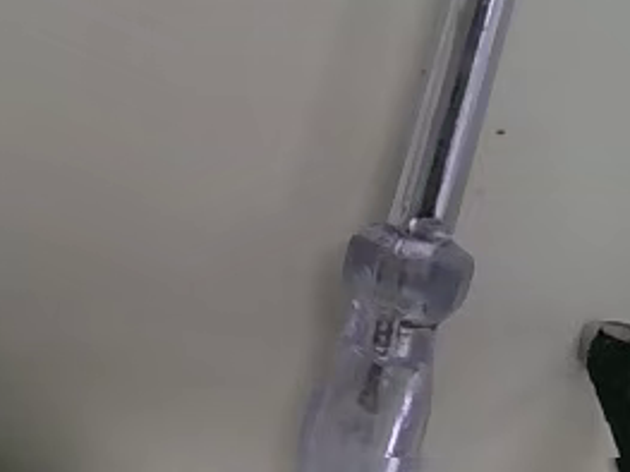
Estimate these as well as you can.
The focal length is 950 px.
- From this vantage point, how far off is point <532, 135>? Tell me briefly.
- Point <532, 135> appears at a camera distance of 9.9 cm.
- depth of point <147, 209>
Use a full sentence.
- From the look of it, point <147, 209> is 9.5 cm from the camera.
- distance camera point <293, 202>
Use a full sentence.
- From the viewpoint of this photo, point <293, 202> is 9.7 cm away.
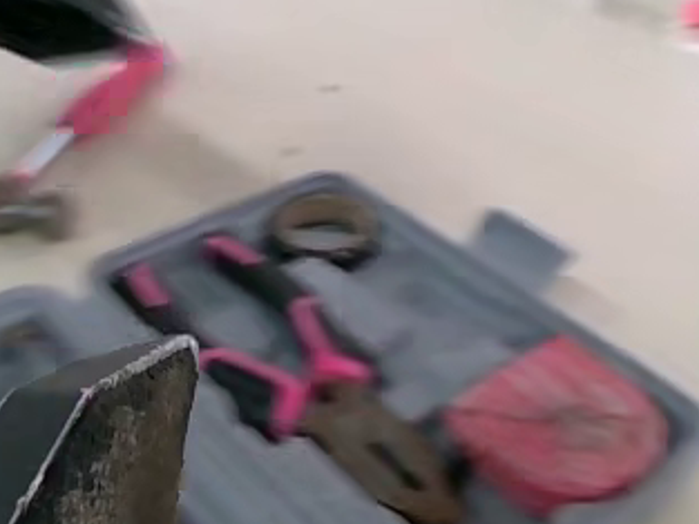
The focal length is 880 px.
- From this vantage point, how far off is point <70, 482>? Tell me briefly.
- Point <70, 482> appears at a camera distance of 6.9 cm.
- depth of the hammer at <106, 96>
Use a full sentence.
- From the look of it, the hammer at <106, 96> is 44.8 cm from the camera.
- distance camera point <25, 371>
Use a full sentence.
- From the viewpoint of this photo, point <25, 371> is 28.7 cm away.
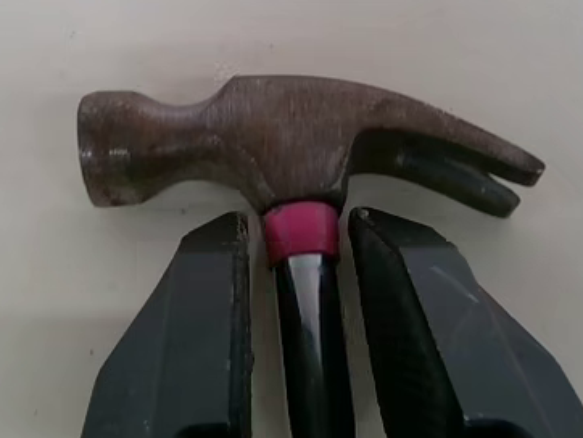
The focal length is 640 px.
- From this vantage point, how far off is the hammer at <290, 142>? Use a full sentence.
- The hammer at <290, 142> appears at a camera distance of 9.7 cm.
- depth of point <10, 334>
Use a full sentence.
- From the look of it, point <10, 334> is 10.2 cm from the camera.
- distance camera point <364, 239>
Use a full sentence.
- From the viewpoint of this photo, point <364, 239> is 9.2 cm away.
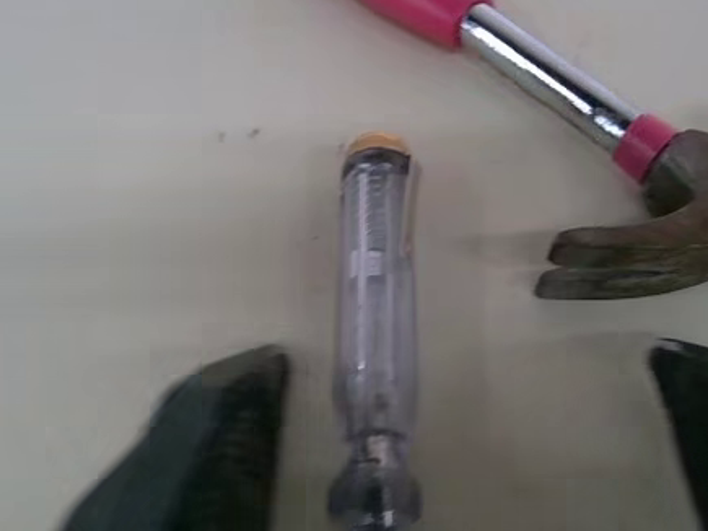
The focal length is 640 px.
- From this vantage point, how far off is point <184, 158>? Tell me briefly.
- Point <184, 158> appears at a camera distance of 12.4 cm.
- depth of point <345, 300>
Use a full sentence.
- From the look of it, point <345, 300> is 10.5 cm from the camera.
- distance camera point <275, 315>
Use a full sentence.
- From the viewpoint of this photo, point <275, 315> is 10.7 cm away.
